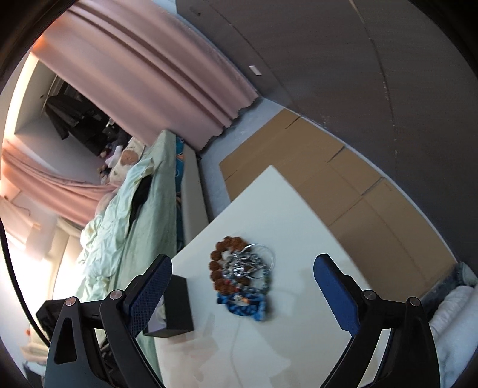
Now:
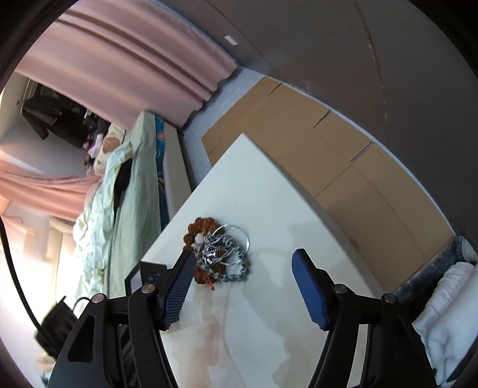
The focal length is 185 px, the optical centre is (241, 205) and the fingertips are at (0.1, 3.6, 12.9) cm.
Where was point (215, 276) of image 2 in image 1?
[237, 286]
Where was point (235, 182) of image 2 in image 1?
[264, 208]
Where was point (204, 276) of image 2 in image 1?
[229, 289]
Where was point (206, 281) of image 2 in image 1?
[231, 293]
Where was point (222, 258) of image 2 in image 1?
[248, 272]
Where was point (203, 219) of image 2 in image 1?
[231, 238]
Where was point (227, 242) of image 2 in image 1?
[254, 259]
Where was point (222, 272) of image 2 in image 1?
[246, 284]
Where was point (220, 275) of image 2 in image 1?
[243, 285]
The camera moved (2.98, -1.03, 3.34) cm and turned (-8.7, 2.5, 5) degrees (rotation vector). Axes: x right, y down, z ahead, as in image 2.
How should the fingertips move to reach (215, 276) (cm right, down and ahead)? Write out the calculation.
Match in image 1: (237, 286)
Lens distortion: too large to triangulate
Estimated depth ≈ 21.4 cm
Right of the camera ≈ -3.2 cm
Down from the camera ≈ 8.7 cm
From the fingertips = (right, down, depth) - fingertips = (-3.2, 8.7, 21.4) - (0.1, 3.6, 12.9) = (-3.3, 5.1, 8.5) cm
Is that point where the fingertips would close? no
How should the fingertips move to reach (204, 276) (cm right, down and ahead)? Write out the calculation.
Match in image 1: (229, 289)
Lens distortion: too large to triangulate
Estimated depth ≈ 22.7 cm
Right of the camera ≈ -4.9 cm
Down from the camera ≈ 9.4 cm
From the fingertips = (right, down, depth) - fingertips = (-4.9, 9.4, 22.7) - (0.1, 3.6, 12.9) = (-5.0, 5.8, 9.8) cm
Is that point where the fingertips would close? no
